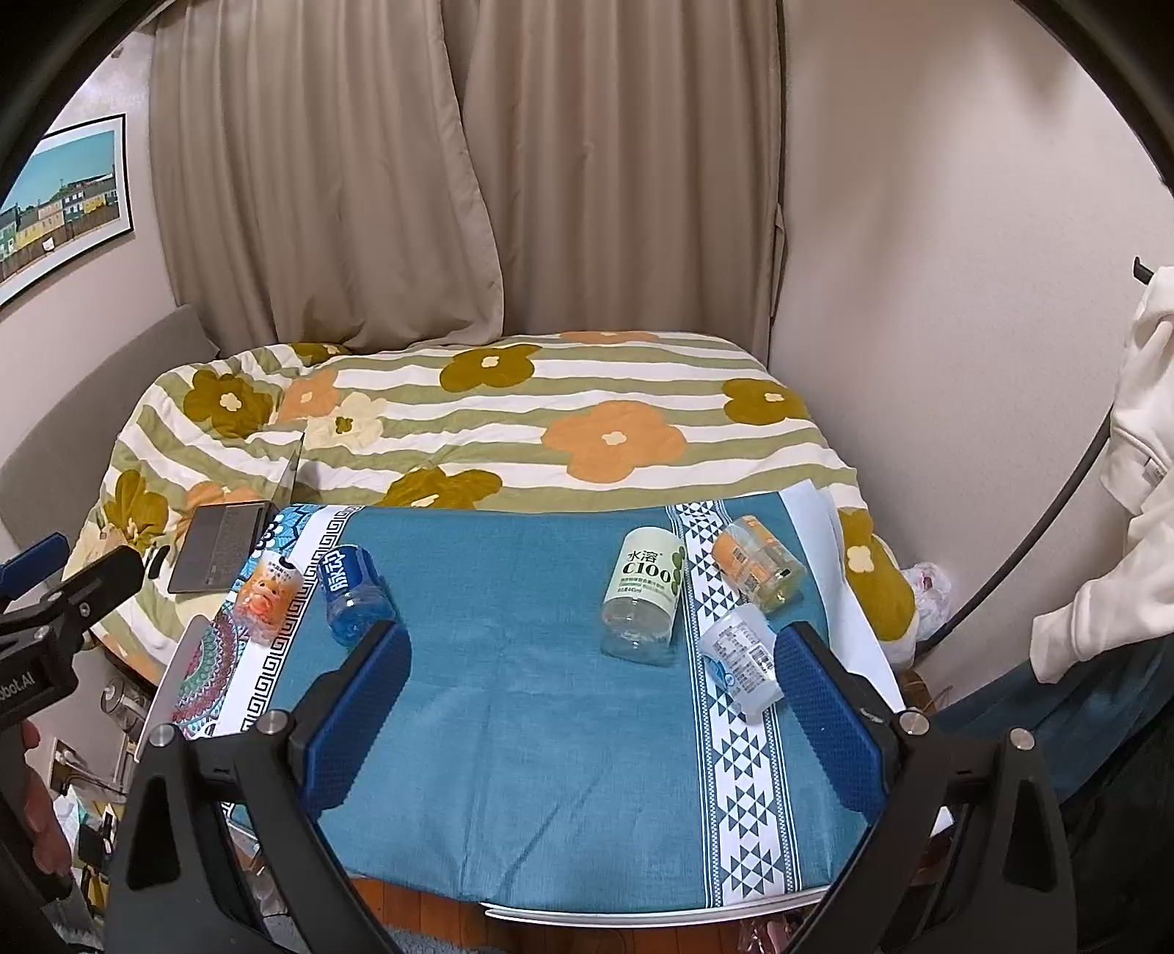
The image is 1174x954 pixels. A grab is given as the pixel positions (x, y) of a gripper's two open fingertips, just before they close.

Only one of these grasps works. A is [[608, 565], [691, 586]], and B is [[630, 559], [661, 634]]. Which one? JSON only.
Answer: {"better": "A", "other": "finger_hits_object"}

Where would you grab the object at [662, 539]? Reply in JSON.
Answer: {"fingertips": [[599, 585], [690, 602]]}

